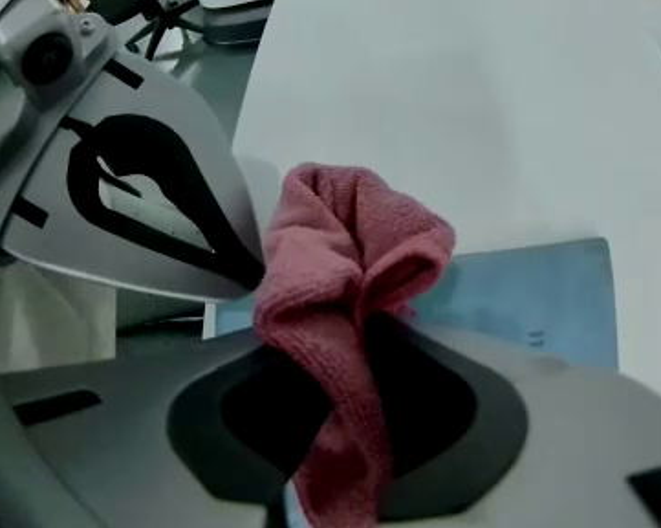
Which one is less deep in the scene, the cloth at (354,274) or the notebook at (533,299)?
The cloth is closer to the camera.

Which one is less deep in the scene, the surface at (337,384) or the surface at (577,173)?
The surface at (337,384) is closer to the camera.

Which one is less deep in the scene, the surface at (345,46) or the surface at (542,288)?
The surface at (542,288) is closer to the camera.

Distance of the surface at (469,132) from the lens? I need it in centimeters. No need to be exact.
14 centimetres, roughly.

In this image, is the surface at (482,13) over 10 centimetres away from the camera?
Yes.

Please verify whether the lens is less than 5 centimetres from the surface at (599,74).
No.

